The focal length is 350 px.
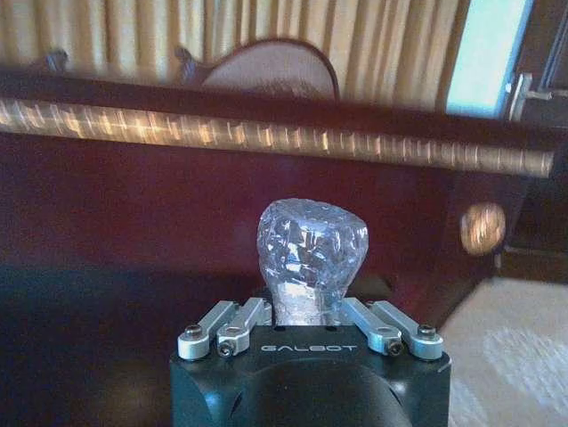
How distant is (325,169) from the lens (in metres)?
0.28

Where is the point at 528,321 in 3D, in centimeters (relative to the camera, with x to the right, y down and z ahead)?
(102.7, 45.4, 146.0)

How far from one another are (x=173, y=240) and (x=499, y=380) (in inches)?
47.92

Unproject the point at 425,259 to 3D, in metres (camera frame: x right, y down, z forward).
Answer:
(0.130, 0.043, 0.322)

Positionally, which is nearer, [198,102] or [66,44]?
[198,102]

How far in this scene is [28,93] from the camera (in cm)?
28.9

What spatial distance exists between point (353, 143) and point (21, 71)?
0.25 metres

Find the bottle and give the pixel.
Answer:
(310, 258)

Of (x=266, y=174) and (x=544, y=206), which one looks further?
(x=544, y=206)

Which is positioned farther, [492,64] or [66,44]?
[66,44]

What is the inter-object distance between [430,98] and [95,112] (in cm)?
251.1

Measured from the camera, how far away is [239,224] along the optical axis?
0.37 meters

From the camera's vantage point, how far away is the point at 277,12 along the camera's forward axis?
2170 millimetres

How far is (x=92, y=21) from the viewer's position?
2.00 meters

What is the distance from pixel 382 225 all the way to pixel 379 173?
1.91 inches

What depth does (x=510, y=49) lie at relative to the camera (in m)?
1.62

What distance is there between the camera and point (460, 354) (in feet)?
3.98

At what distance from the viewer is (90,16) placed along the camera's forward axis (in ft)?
6.53
